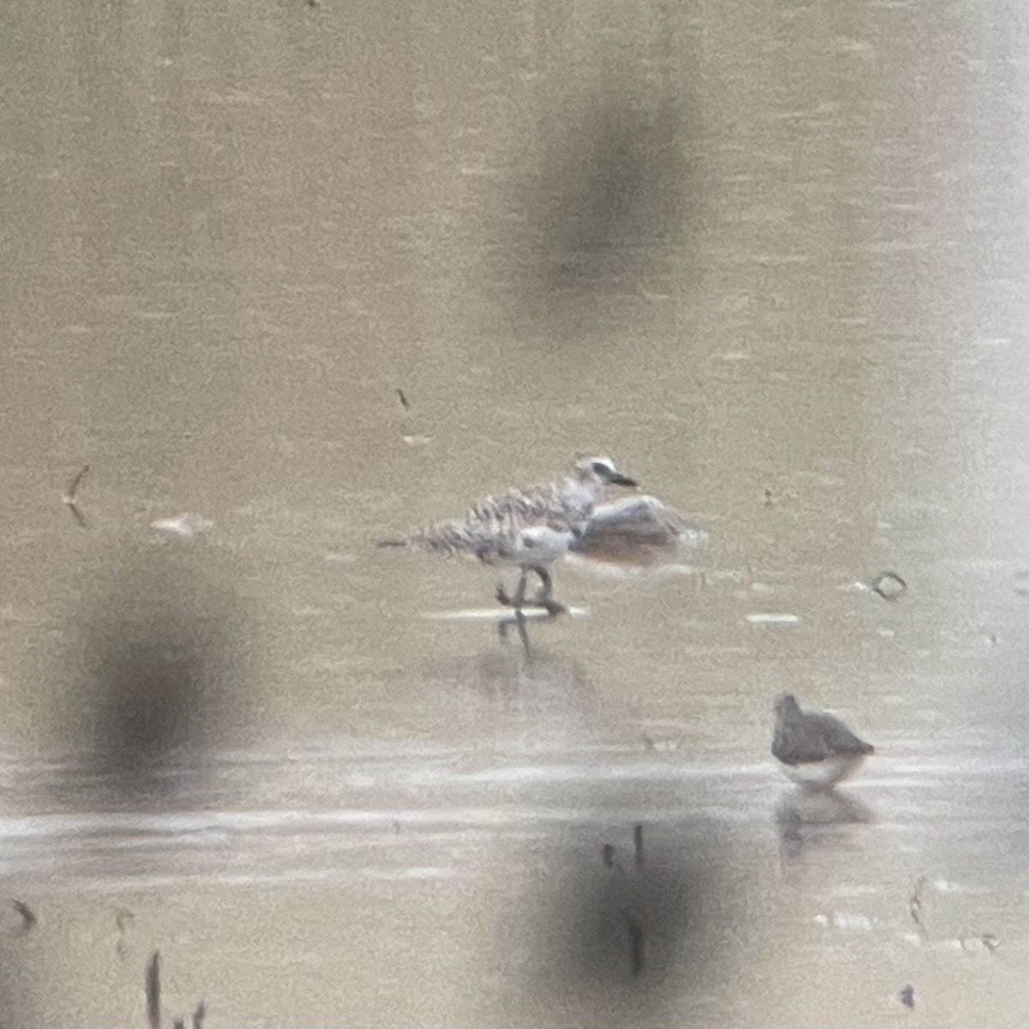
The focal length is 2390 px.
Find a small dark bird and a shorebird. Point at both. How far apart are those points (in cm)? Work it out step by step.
Small dark bird: at (814, 745), depth ≈ 242.1 cm
Shorebird: at (524, 526), depth ≈ 244.5 cm
Gap across the image ≈ 36.7 cm
Depth gap = 244.5 - 242.1 = 2.4 cm
Straight-line distance = √(gap across the image² + depth gap²) = √(36.7² + 2.4²) = 36.8 cm
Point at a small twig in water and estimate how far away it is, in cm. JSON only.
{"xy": [917, 904], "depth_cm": 238.7}
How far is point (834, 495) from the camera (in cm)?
244.1
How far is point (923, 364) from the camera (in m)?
2.443
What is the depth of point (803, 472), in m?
2.444
